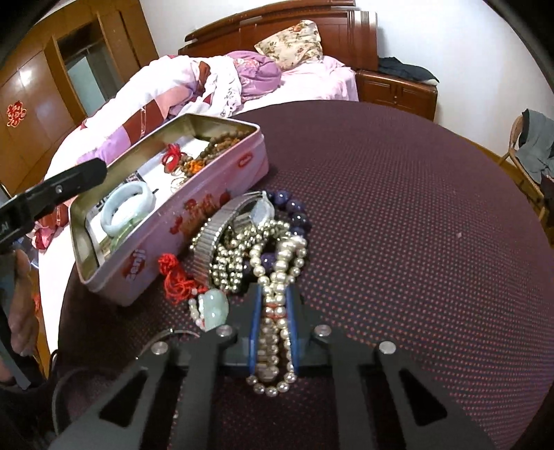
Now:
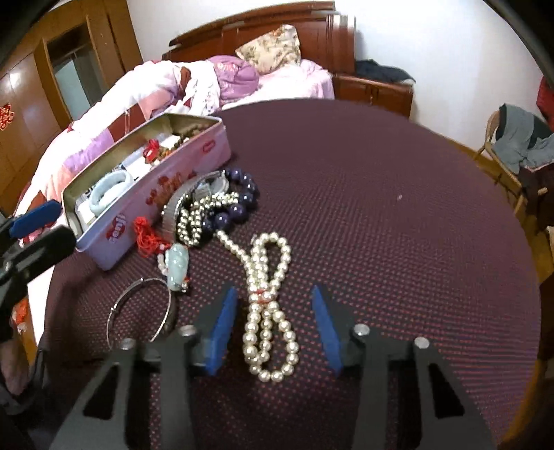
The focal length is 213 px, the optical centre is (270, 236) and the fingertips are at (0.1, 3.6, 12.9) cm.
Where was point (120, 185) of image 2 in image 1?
[136, 198]
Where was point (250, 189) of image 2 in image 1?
[301, 222]
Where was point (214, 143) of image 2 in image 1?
[252, 156]
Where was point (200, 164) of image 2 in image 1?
[235, 182]
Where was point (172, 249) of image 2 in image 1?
[208, 296]
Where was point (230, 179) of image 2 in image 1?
[273, 203]
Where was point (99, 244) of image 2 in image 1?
[116, 282]
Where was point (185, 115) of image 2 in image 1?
[209, 116]
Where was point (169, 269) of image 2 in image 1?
[206, 321]
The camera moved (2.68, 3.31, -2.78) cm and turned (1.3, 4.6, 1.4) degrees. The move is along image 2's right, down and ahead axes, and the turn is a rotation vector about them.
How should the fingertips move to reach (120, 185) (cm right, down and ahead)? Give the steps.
Same point in image 1: (136, 198)
Lens distortion: too large to triangulate
Estimated depth ≈ 23.4 cm
Right of the camera ≈ -20.7 cm
Down from the camera ≈ -7.0 cm
From the fingertips = (right, down, depth) - fingertips = (-20.7, -7.0, 23.4) - (0.1, 3.6, 12.9) = (-20.8, -10.6, 10.5) cm
Between the fingers? no
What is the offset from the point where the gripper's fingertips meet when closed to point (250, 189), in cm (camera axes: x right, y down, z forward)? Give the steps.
Same point in image 1: (301, 222)
Lens distortion: small
With the camera's turn undone = (301, 222) rotated by (-1.3, -4.6, -1.4) degrees = (283, 226)
Disparity in y = 226 - 189 = 37 px
Pixels from centre = 226 - 236 = -10 px
Depth = (focal length · move down - pixels from centre · move ahead) / disparity = (213 · 3.31 - (-10) · (-2.78)) / 37 = (705.03 - 27.8) / 37 = 677.23 / 37 = 18.3 cm
Right of the camera = (x - centre x) · depth / focal length = (250 - 270) · 18.3 / 213 = -1.7 cm
Down from the camera = (y - centre y) · depth / focal length = (189 - 236) · 18.3 / 213 = -4.0 cm
From the fingertips = (right, down, depth) - fingertips = (-1.7, -4.0, 18.3) - (0.1, 3.6, 12.9) = (-1.8, -7.6, 5.4) cm
Between the fingers? no
